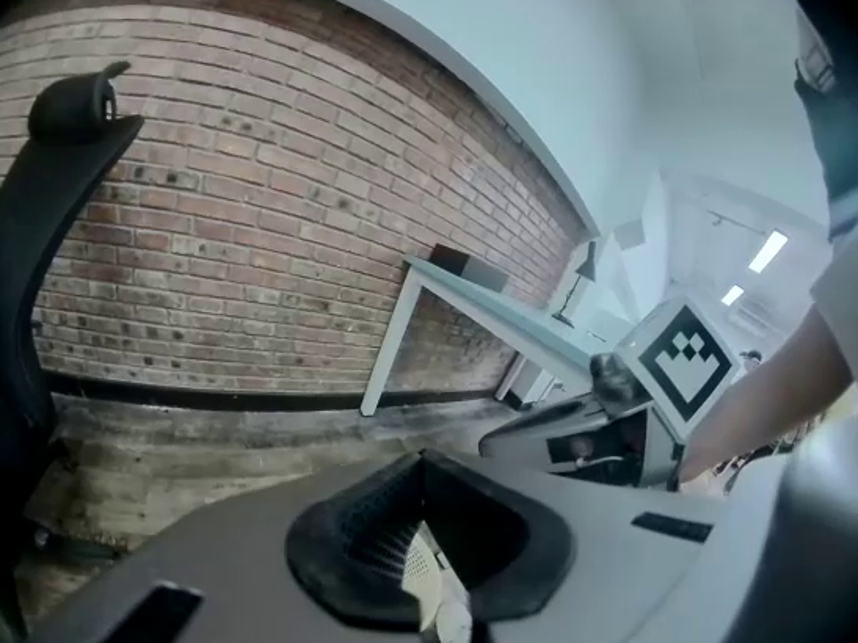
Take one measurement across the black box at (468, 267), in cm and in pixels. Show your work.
Physical size: about 30.5 cm
Edges: (432, 251), (503, 283)
Apparent size = sqrt((503 - 432)^2 + (283 - 251)^2) = 78 px
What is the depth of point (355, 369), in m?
1.01
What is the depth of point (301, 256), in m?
0.69
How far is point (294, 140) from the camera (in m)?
0.52
